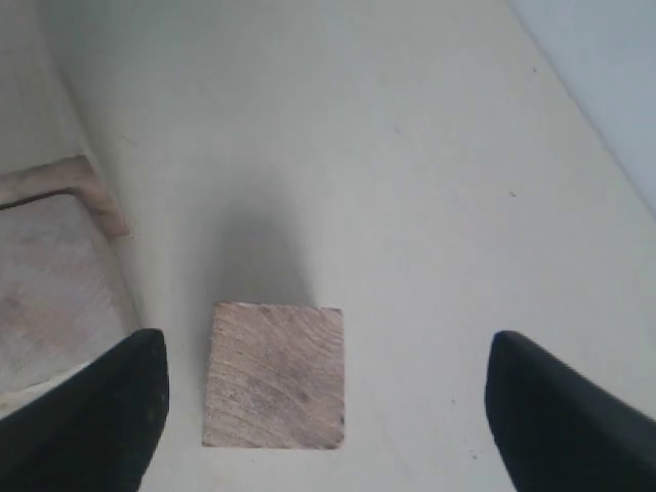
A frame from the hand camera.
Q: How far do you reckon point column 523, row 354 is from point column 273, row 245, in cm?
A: ~16.3 centimeters
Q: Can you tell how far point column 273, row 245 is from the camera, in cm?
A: Somewhere near 25.1 centimeters.
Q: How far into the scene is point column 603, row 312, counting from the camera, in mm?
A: 270 millimeters, roughly.
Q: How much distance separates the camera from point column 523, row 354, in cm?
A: Looks like 10.3 centimeters.
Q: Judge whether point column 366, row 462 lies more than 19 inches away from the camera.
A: No
